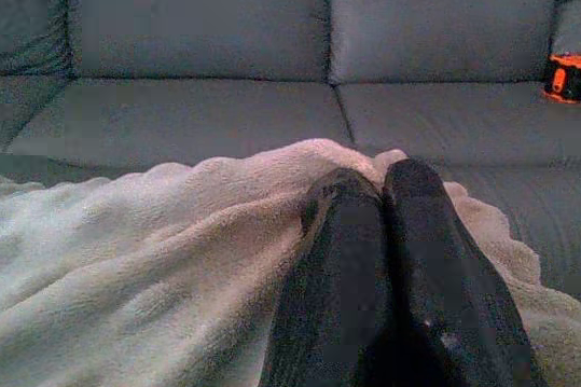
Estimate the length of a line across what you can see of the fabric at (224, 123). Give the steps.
Physical span ≈ 55.6 cm
Endpoints: (28, 123), (344, 123)
Span in the image = 344 - 28 = 316 px
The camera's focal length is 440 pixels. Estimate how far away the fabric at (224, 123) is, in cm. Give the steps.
Distance from the camera = focal length × physical span / span in the image = 440 × 55.6 / 316 = 77.4 cm
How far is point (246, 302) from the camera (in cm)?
8.9
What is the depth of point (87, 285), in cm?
10.0
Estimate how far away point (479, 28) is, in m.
1.024
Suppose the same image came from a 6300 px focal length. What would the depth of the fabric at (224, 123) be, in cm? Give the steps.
Distance from the camera = focal length × physical span / span in the image = 6300 × 55.6 / 316 = 1108.5 cm
